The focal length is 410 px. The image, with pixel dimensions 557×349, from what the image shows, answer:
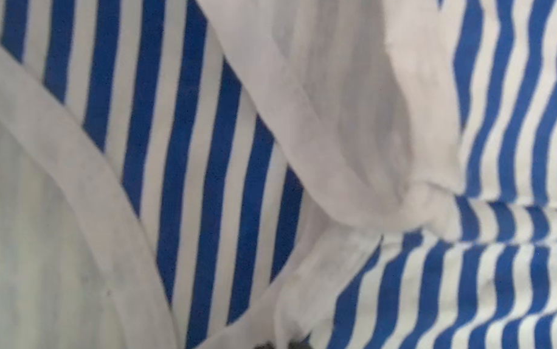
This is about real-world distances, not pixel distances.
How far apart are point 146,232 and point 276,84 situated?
0.144 ft

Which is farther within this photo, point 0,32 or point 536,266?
point 536,266

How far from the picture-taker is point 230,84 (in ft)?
0.302

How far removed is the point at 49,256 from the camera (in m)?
0.096

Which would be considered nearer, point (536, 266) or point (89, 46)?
point (89, 46)

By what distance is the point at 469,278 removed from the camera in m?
0.107

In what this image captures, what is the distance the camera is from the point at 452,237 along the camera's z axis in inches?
4.05

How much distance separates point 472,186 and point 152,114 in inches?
3.10

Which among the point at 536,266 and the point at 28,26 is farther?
the point at 536,266

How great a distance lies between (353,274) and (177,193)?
0.046 meters

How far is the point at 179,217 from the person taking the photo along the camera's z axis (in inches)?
3.81

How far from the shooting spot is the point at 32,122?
9.0cm

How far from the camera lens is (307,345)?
9.4cm

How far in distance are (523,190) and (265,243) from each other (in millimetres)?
67

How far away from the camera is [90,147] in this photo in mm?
92

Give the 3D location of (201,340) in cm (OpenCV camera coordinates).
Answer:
(-1.8, 3.7, 10.3)

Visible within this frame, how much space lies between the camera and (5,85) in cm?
8.8

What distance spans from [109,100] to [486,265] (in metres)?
0.100

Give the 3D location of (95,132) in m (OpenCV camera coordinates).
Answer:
(-0.041, -0.009, 0.092)

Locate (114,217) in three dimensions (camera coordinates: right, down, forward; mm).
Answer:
(-37, 9, 95)

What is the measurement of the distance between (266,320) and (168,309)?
0.076 ft
